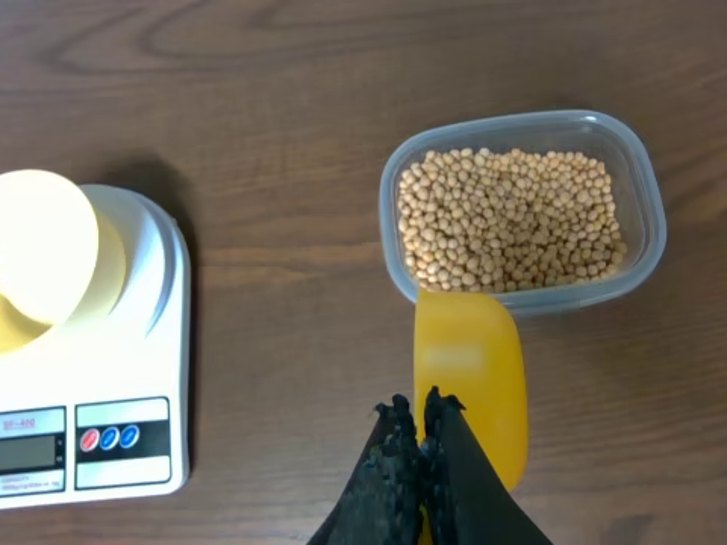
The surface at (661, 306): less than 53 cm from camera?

Yes.

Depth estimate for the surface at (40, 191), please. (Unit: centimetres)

~32.9 cm.

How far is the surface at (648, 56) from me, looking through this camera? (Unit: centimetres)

~37.2 cm.

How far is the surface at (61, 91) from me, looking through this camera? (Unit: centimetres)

~45.9 cm.

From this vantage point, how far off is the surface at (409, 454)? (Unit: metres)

~0.072 m.

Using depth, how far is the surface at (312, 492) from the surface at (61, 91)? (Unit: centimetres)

~40.9 cm.

